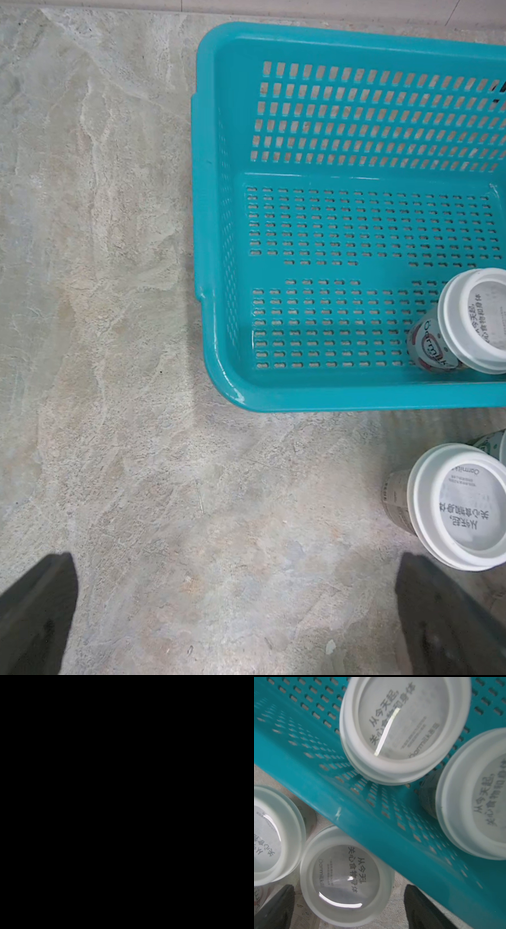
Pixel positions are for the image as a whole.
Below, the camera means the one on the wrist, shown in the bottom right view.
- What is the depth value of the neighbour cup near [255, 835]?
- approximately 9.0 centimeters
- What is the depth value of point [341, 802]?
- approximately 6.0 centimeters
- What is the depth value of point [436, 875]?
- approximately 6.8 centimeters
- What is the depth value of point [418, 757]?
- approximately 9.0 centimeters
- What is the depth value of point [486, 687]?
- approximately 16.6 centimeters
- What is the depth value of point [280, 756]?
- approximately 5.5 centimeters
